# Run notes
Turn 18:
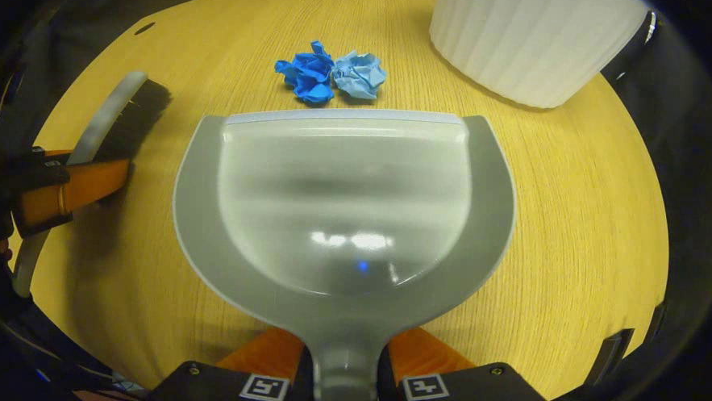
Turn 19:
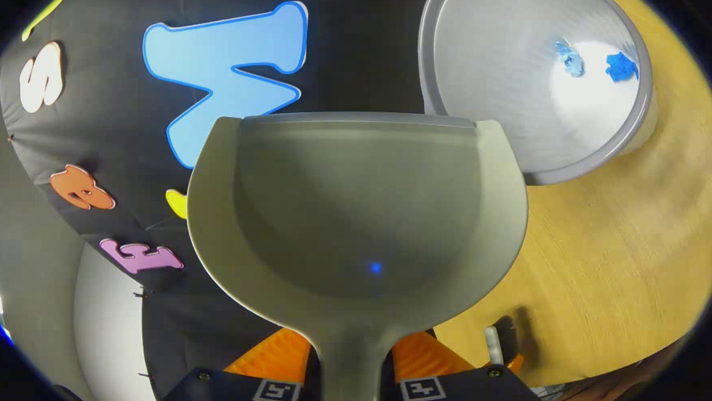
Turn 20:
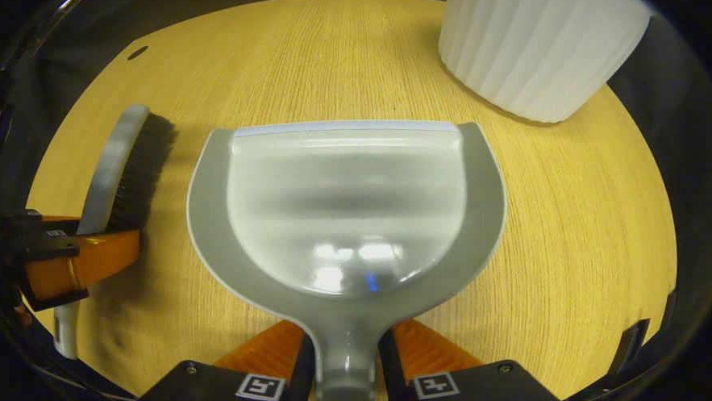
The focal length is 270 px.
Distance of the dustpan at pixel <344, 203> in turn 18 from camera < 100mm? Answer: No.
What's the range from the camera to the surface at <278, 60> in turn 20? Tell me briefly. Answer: About 214mm.
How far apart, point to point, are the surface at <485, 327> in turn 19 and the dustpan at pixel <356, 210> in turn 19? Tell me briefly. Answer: 476mm
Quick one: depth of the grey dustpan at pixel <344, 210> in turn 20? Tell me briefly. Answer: Roughly 159mm from the viewpoint.
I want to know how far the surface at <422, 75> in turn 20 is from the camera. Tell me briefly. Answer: Close to 210mm.
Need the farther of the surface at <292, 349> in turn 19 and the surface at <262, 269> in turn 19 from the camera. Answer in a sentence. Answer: The surface at <262, 269> in turn 19 lies farther out.
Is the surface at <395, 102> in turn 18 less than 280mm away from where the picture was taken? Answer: Yes.
